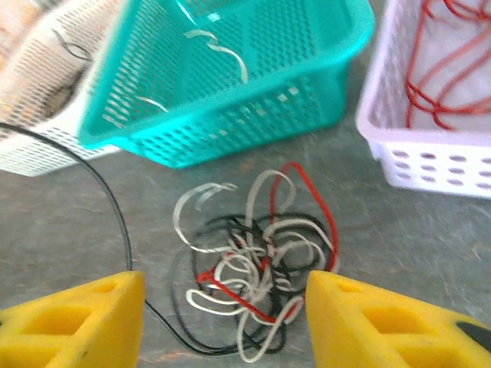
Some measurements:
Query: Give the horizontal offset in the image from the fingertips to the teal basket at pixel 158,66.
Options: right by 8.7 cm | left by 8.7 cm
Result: left by 8.7 cm
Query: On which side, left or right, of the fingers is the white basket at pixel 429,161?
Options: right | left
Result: right
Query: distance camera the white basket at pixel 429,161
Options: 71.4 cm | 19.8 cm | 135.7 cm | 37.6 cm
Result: 19.8 cm
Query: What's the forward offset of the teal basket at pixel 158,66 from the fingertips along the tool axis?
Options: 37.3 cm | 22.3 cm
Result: 37.3 cm
